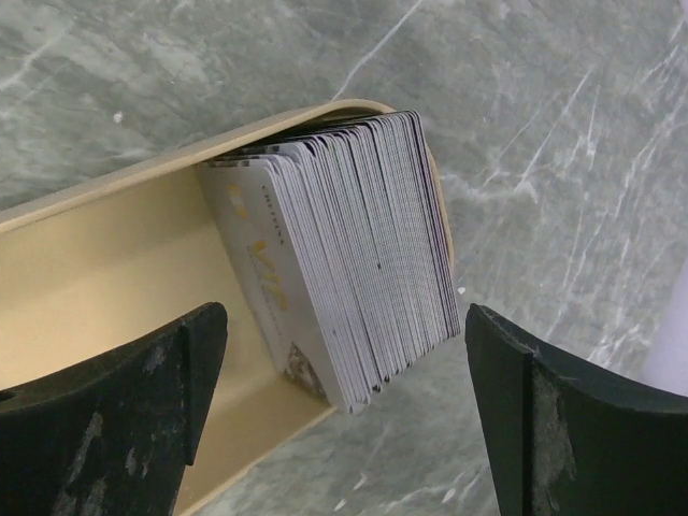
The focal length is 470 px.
Prompt: How far should you strafe to line up with the tan tray at (51,280)? Roughly is fine.
Response: 9 cm to the left

Prompt: I want to know how far the tan tray at (51,280) is from the camera. Roughly is fine.
Response: about 15 cm

